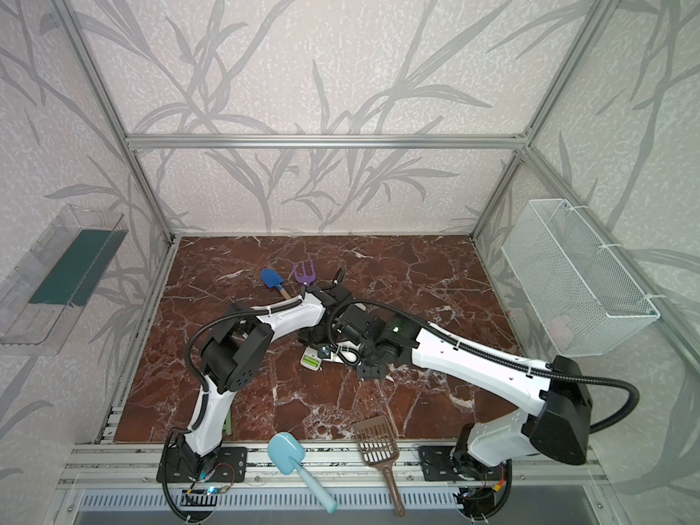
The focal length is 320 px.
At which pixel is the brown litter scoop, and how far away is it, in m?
(376, 440), 0.793 m
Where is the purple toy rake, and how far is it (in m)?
(304, 278), 1.118 m
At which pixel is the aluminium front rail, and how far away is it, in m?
(88, 463), 0.769 m
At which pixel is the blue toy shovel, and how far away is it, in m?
(271, 279), 1.111 m
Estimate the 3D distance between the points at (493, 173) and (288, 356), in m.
0.90
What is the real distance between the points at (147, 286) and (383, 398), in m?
0.87
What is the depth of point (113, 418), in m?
0.85
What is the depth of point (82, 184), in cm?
82.5
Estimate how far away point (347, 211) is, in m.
1.22
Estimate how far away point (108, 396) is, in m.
0.92
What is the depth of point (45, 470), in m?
0.71
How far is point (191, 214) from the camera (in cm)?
121.7
